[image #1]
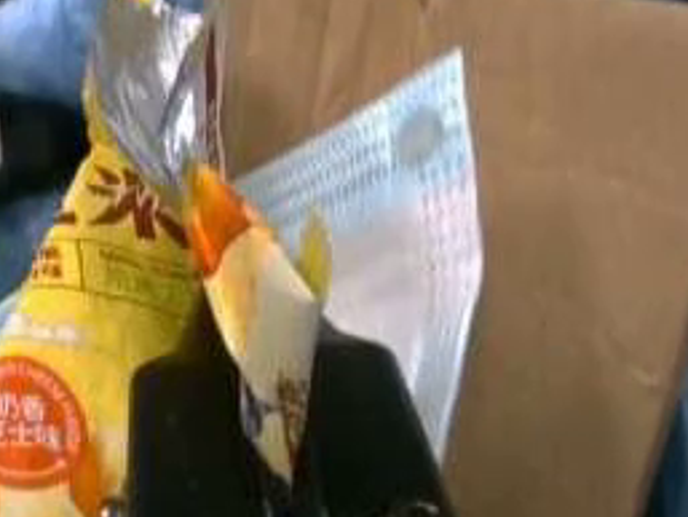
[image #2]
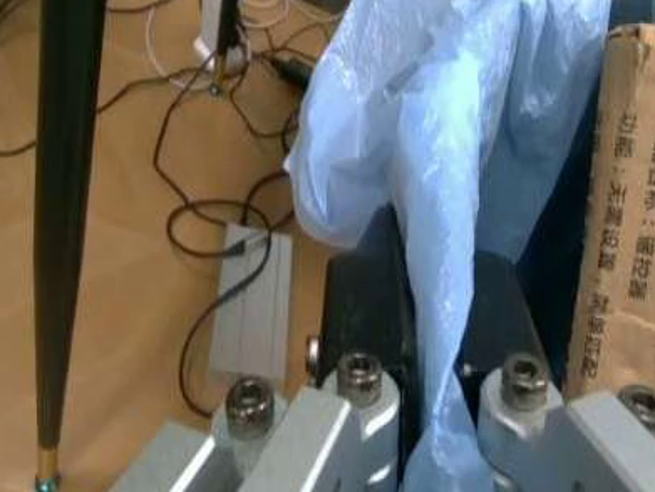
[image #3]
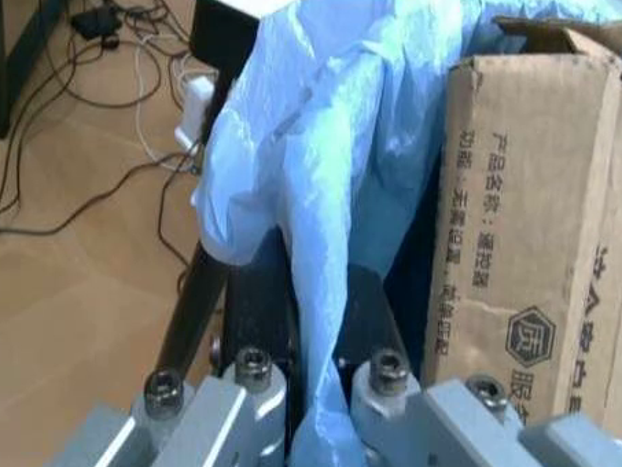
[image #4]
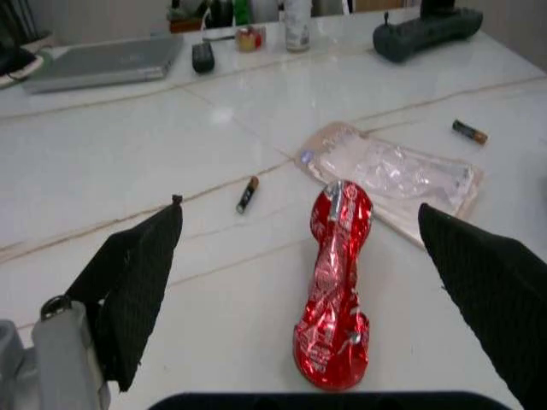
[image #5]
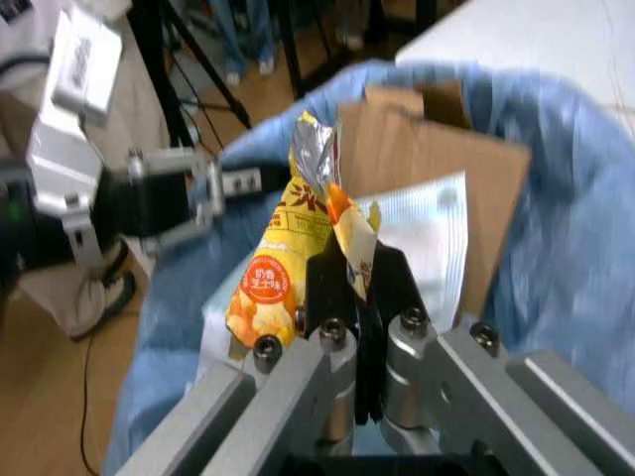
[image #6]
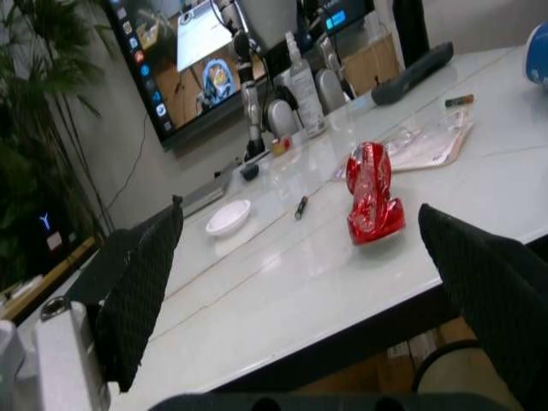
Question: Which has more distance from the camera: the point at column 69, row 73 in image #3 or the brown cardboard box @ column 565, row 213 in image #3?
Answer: point at column 69, row 73 in image #3

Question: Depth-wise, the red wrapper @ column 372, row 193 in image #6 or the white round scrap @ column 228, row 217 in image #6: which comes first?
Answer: red wrapper

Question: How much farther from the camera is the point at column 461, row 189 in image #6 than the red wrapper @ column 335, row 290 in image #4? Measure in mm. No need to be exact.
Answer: 90

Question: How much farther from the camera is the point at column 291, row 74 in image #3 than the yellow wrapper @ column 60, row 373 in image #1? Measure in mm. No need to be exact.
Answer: 30

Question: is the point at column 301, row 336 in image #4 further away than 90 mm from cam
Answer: Yes

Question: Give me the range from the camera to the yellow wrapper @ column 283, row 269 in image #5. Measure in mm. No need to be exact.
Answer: 124

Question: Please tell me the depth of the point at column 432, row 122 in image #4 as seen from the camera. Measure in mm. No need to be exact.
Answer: 386

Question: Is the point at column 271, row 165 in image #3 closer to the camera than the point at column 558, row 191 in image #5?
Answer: Yes

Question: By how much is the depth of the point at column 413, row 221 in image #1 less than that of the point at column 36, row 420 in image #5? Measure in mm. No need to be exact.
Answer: 928

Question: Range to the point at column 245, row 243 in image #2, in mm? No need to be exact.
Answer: 1068

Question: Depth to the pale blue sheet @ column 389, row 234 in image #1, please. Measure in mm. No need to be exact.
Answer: 177

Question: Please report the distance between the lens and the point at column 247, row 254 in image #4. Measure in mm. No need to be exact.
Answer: 278

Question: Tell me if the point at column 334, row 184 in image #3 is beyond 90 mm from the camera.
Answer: Yes

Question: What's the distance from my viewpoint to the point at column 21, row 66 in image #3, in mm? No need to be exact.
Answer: 1152

